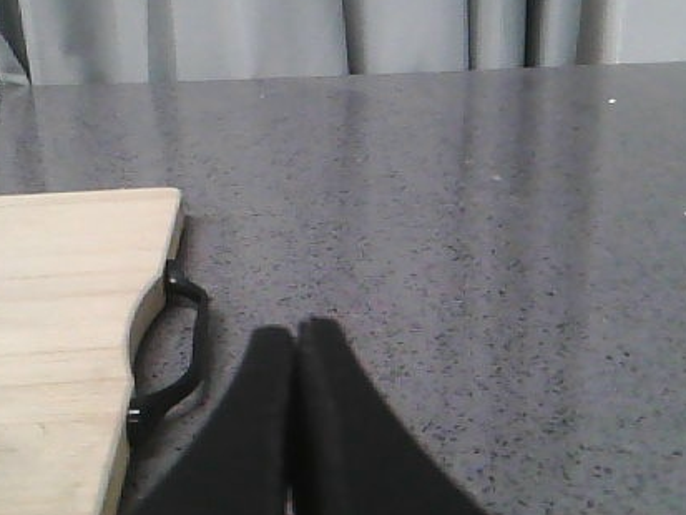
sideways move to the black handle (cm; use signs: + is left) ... 5
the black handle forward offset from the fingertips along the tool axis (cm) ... 12
